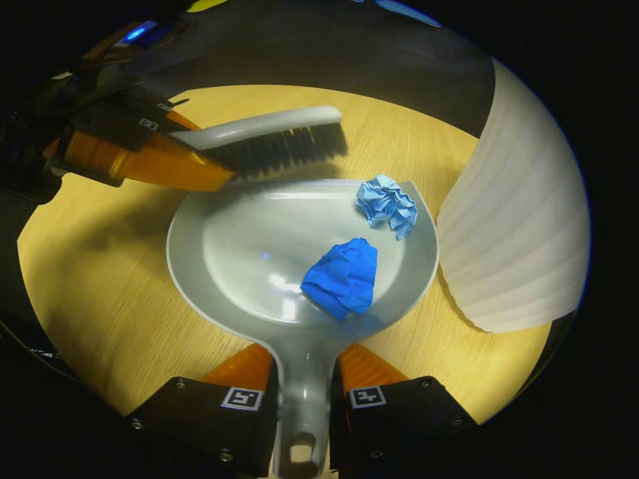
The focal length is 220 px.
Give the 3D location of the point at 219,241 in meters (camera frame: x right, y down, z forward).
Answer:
(-0.083, 0.001, 0.170)

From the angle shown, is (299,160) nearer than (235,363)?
No

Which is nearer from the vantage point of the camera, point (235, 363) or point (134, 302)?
point (235, 363)

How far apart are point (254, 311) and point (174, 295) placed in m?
0.097

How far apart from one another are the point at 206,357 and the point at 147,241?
16.6cm

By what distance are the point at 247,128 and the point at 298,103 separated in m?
0.313

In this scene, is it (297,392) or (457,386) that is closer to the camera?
(297,392)

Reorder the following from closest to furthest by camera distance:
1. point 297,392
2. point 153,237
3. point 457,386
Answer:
1. point 297,392
2. point 457,386
3. point 153,237

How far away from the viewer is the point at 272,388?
7.1cm

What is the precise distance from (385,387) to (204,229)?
0.180m

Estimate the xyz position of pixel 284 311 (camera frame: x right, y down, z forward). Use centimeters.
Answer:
(-2.5, 5.8, 14.9)

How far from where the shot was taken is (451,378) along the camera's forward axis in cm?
14.2

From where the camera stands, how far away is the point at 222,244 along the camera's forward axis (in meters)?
0.169

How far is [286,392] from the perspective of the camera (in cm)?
8.0

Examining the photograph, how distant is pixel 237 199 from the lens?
190 millimetres

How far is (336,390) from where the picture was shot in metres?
0.073

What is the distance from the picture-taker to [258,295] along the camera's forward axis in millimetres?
154

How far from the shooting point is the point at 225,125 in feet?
0.413

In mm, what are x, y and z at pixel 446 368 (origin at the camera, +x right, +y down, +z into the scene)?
(125, 134, 147)

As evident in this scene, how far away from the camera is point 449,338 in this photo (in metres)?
0.162

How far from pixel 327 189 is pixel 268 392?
18.7 centimetres

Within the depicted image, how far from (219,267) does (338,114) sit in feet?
0.557

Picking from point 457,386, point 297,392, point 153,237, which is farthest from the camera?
point 153,237
